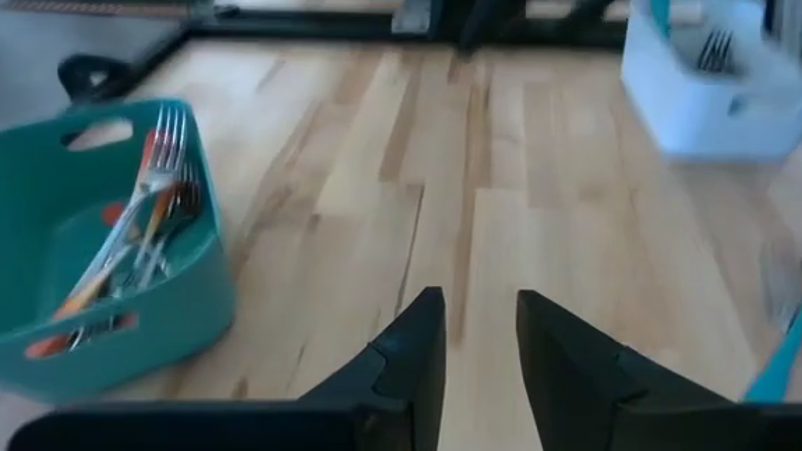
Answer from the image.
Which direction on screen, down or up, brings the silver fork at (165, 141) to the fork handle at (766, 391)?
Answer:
Down
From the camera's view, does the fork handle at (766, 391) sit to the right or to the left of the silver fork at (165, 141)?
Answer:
Right
